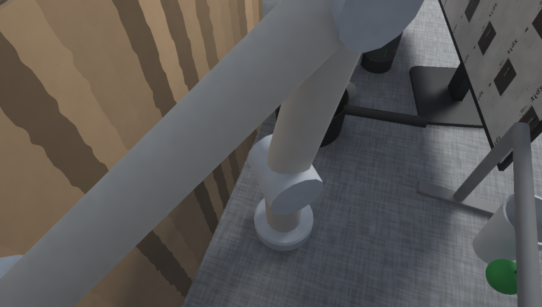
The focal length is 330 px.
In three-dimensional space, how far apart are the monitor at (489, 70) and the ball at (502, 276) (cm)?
Approx. 44.7 cm
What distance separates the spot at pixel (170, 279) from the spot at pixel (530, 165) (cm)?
Approx. 116.6 cm
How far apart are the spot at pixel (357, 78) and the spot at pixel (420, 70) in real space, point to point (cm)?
Approx. 17.8 cm
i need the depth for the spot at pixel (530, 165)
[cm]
Approx. 45.3 cm
